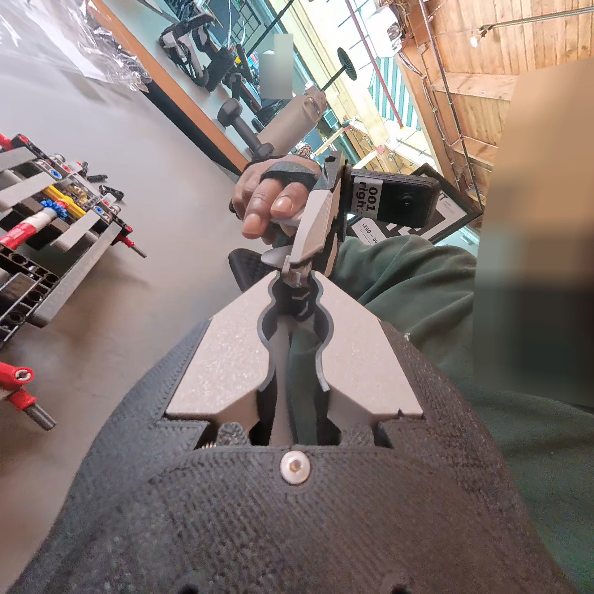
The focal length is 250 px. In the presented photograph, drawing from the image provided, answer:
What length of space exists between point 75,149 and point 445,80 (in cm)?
525.4

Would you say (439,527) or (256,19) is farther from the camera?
(256,19)

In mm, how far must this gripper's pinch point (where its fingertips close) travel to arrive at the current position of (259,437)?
190

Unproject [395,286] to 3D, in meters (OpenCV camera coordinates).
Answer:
(0.152, -0.017, 0.383)

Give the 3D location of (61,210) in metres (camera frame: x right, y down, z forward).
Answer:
(-0.155, -0.057, 0.164)

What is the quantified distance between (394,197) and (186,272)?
252mm

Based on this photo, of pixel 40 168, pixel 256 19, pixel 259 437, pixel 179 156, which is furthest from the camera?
pixel 256 19

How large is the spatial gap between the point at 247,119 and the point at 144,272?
3.797 ft

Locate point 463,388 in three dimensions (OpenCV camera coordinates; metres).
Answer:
(0.178, 0.098, 0.267)

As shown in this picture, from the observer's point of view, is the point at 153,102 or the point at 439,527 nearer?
the point at 439,527

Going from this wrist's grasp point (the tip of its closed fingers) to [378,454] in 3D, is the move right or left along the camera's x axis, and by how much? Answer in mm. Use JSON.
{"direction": "right", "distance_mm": 17}

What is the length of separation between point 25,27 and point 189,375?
1.688 ft

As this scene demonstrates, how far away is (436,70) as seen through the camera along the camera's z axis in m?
4.103

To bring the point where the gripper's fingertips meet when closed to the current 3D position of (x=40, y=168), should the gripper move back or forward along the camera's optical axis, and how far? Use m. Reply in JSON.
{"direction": "forward", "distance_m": 0.019}

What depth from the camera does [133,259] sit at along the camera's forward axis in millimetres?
257

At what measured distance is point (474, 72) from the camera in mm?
3670

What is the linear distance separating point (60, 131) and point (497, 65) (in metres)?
5.077

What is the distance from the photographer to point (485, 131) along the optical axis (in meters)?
4.046

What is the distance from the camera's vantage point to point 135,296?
0.234 metres

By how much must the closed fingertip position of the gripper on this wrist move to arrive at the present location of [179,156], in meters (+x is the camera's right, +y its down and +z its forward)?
(-0.230, -0.261, 0.336)

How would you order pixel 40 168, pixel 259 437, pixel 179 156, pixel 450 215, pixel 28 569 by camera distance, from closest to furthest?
pixel 28 569 → pixel 40 168 → pixel 259 437 → pixel 179 156 → pixel 450 215

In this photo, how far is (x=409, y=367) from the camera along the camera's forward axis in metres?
0.077

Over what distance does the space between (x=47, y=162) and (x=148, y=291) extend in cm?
11.9

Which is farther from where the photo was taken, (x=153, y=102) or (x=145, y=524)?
(x=153, y=102)

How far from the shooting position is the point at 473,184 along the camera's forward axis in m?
4.970

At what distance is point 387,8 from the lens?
3.298m

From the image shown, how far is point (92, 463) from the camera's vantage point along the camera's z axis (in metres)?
0.054
